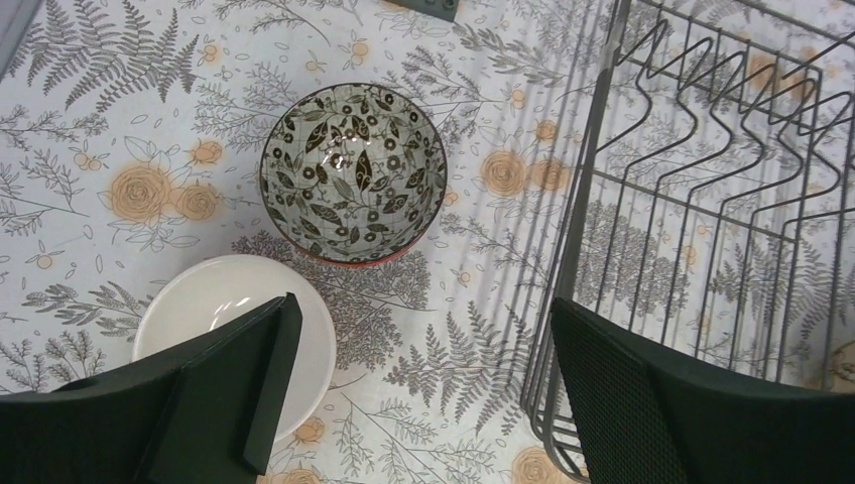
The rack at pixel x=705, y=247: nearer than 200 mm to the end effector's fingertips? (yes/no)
no
